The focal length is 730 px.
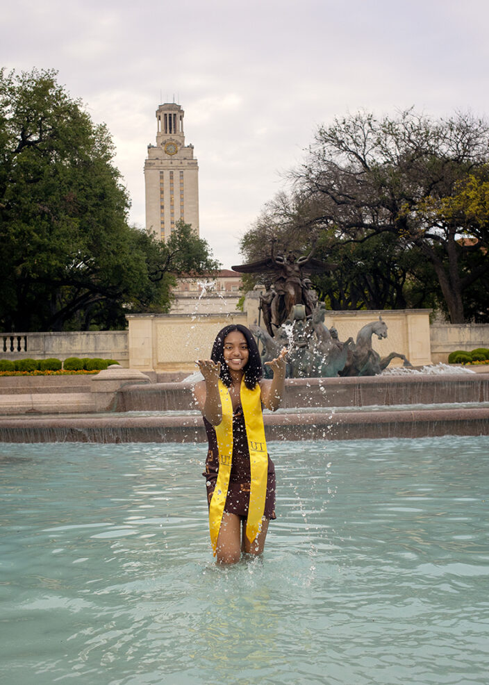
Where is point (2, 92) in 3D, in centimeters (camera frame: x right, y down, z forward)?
(-1133, -1172, 3397)

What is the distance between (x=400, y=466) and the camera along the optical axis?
27.6 feet

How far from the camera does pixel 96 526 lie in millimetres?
5855

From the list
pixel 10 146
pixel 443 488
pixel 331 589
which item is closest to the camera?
pixel 331 589

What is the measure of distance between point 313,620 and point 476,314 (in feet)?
142

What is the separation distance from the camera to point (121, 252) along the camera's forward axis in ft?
122

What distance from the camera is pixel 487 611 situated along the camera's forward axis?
3.72 meters

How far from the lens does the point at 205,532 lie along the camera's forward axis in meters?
5.53

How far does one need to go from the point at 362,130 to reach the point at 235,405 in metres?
35.3

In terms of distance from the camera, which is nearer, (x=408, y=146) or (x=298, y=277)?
(x=298, y=277)

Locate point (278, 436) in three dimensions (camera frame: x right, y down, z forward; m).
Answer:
(0.51, 1.41, 10.91)

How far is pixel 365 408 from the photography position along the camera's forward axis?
1529cm

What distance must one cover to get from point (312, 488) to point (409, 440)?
385cm

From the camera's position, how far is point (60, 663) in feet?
10.5

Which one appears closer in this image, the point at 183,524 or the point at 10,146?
the point at 183,524

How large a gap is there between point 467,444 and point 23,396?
35.0ft

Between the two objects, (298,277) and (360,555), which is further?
(298,277)

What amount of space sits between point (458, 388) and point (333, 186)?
22.7 m

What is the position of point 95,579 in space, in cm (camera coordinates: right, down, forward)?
(-92, 145, 446)

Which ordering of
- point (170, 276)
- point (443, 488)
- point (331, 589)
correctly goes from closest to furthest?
point (331, 589) < point (443, 488) < point (170, 276)

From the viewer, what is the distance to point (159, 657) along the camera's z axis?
3.24 metres

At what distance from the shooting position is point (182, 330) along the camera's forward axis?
30.8 metres

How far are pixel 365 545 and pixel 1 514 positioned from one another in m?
3.31
